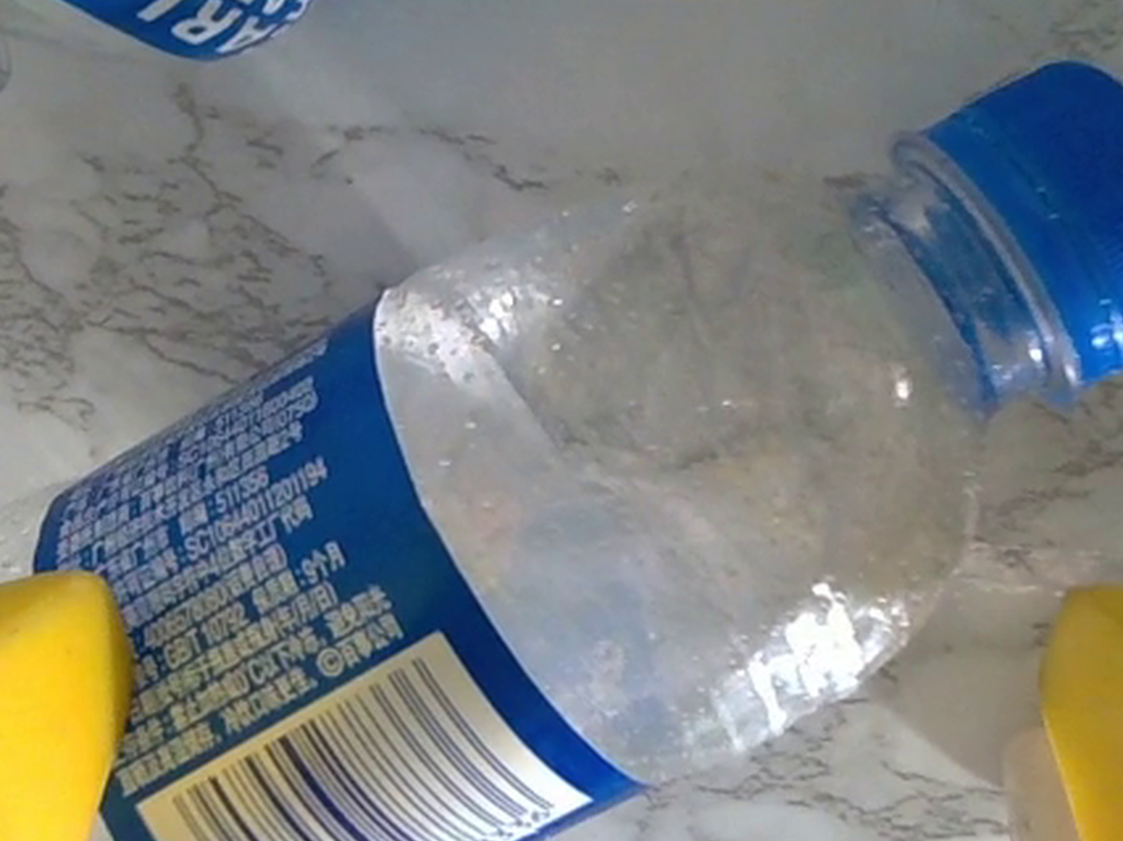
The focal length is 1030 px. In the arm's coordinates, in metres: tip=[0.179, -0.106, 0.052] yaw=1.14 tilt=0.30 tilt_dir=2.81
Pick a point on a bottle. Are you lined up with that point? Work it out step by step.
Bottle: pixel (595, 508)
Going straight down, the gripper lands at: (582, 634)
Error right in the picture ≈ 0.000 m
Error up in the picture ≈ 0.013 m
Picture right, in the arm's axes = (cos(yaw), sin(yaw)) = (cos(1.14), sin(1.14)) = (0.418, 0.909)
Picture up, in the arm's axes = (-sin(yaw), cos(yaw)) = (-0.909, 0.418)
Move = error right · picture right + error up · picture up = 0.000 · (0.418, 0.909) + 0.013 · (-0.909, 0.418) = (-0.012, 0.005) m
Target = tip + move = (0.179, -0.106) + (-0.012, 0.005) = (0.167, -0.101) m
Distance to move = √((-0.012)² + 0.005²) = 0.013 m
Lined up (within 0.02 m)? 0.013 < 0.02, so yes
